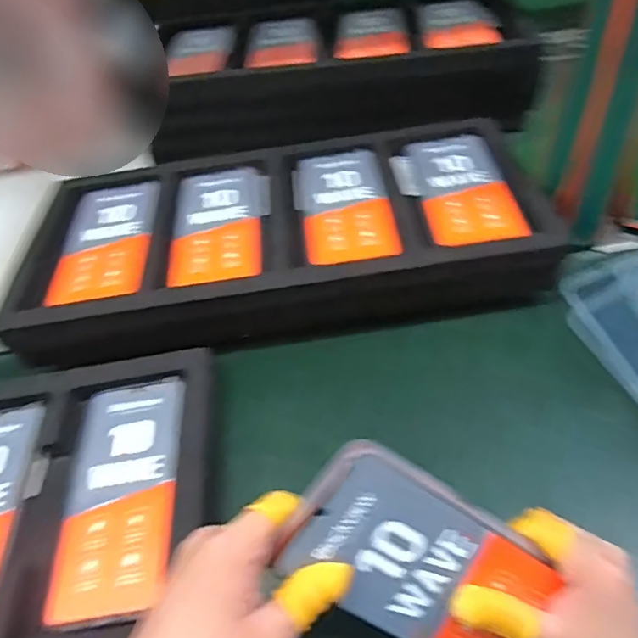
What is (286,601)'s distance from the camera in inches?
9.87

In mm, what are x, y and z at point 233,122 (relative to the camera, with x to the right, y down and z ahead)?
(-107, -248, 641)

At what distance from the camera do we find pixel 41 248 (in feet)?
1.666

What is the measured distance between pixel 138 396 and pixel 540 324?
35.4 cm

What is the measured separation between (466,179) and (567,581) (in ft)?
1.153

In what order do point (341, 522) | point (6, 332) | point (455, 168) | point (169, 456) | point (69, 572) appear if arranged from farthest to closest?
point (455, 168) → point (6, 332) → point (169, 456) → point (69, 572) → point (341, 522)

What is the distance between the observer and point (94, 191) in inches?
22.23

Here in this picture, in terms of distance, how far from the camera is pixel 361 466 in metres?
0.254

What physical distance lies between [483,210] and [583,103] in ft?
0.381

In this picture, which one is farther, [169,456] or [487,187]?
[487,187]

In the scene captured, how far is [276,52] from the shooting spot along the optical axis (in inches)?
24.14

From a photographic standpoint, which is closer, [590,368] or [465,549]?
[465,549]

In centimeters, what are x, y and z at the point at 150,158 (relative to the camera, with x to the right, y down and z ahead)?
(-21.1, -20.4, 64.8)

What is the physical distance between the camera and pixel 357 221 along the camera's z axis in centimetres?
47.8

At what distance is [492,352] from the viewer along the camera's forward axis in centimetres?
46.4

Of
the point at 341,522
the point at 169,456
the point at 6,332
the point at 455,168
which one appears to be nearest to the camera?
the point at 341,522

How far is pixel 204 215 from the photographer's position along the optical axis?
512mm

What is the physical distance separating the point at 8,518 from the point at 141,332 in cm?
16.3

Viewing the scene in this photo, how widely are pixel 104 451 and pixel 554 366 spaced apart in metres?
0.376

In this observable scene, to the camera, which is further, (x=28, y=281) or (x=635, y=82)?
(x=28, y=281)

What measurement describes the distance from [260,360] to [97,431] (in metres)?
0.140

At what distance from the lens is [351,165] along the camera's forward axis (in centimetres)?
53.7

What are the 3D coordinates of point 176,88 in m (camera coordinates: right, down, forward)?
(-0.166, -0.270, 0.594)
